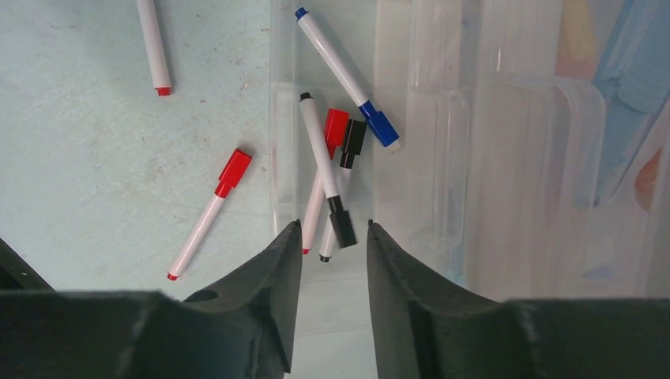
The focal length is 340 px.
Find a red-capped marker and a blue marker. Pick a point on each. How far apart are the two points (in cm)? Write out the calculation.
Red-capped marker: at (240, 159), depth ≈ 23.0 cm
Blue marker: at (382, 129), depth ≈ 23.2 cm
Difference in the image plane ≈ 9.8 cm
Depth difference = 23.2 - 23.0 = 0.2 cm
Total distance = sqrt(difference in the image plane^2 + depth difference^2) = sqrt(9.8^2 + 0.2^2) = 9.8 cm
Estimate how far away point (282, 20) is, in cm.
22.6
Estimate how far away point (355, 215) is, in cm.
26.4
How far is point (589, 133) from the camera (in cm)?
11.0
